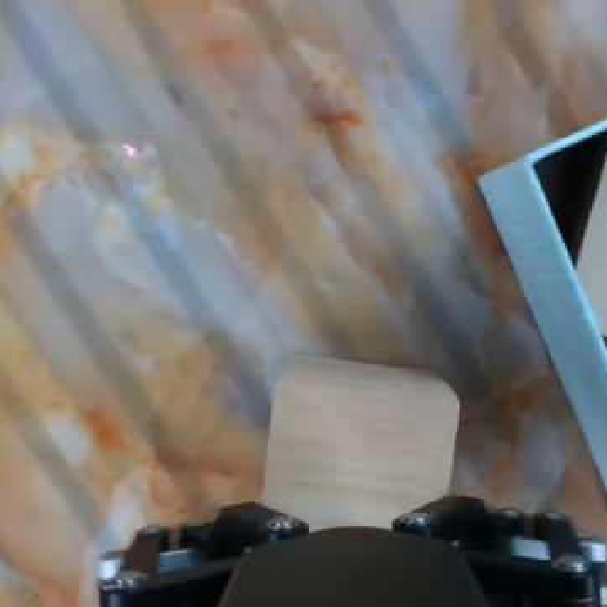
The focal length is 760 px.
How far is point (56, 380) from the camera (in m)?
0.297
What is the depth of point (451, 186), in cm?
29.6
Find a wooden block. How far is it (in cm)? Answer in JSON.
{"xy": [363, 442], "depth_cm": 24.2}
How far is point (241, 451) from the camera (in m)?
0.302
